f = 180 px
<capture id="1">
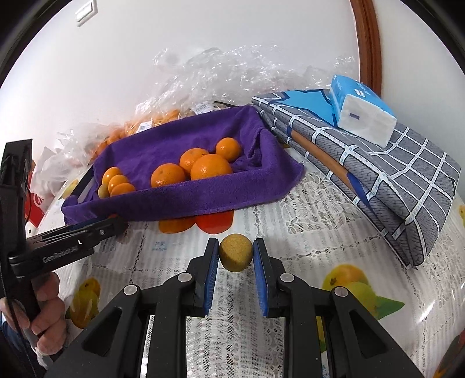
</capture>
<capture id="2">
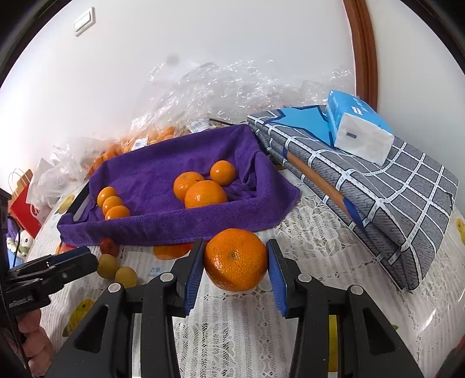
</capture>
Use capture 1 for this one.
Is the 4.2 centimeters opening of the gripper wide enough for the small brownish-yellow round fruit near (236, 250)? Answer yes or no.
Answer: yes
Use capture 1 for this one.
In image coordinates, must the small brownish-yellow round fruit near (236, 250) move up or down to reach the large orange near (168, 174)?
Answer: up
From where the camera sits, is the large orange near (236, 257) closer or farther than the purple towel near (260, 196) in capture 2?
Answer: closer
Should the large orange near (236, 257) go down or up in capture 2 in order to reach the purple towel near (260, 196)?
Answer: up
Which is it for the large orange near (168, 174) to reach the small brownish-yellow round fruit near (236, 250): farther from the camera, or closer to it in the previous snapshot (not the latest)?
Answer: closer
